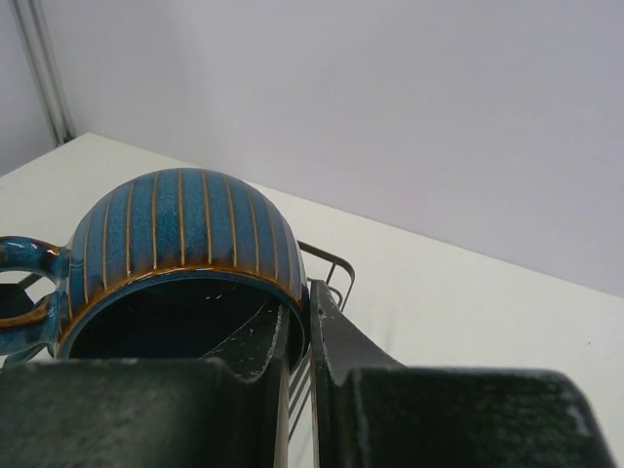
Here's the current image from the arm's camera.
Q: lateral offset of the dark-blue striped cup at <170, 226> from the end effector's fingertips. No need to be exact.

0.04 metres left

